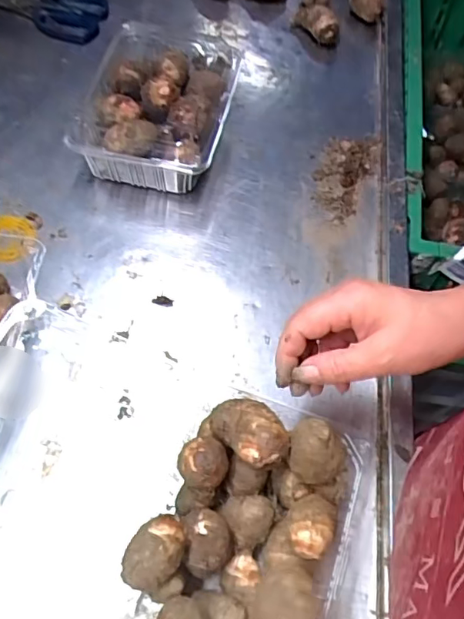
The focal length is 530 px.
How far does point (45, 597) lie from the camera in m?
0.350

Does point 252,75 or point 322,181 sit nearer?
point 322,181

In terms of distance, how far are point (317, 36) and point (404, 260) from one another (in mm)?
303

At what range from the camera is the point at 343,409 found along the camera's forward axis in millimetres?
420

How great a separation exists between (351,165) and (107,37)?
31.2cm

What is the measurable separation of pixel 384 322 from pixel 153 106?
1.003 feet

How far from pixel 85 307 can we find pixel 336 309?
228mm

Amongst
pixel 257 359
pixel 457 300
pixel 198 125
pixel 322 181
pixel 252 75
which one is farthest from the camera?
pixel 252 75

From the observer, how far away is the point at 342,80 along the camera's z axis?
0.586 metres

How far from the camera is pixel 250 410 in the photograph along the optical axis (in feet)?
1.129

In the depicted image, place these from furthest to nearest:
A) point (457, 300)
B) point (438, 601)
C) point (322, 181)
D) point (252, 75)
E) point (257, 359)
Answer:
point (252, 75), point (322, 181), point (257, 359), point (457, 300), point (438, 601)

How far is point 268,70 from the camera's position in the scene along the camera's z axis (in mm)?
601

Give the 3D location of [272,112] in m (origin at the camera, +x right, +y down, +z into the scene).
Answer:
(0.043, -0.208, 0.567)

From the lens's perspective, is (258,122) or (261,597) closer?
(261,597)

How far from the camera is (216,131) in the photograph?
0.488 m

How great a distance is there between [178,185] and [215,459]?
0.899ft

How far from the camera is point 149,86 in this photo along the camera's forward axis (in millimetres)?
488

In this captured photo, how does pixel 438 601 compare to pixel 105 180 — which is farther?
pixel 105 180

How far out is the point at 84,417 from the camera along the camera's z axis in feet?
1.340

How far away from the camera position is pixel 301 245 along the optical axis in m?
0.494

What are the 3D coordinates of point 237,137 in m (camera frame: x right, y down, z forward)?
(0.005, -0.175, 0.546)

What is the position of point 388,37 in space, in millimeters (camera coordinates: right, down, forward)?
(176, -307, 610)

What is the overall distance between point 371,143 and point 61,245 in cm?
32.4
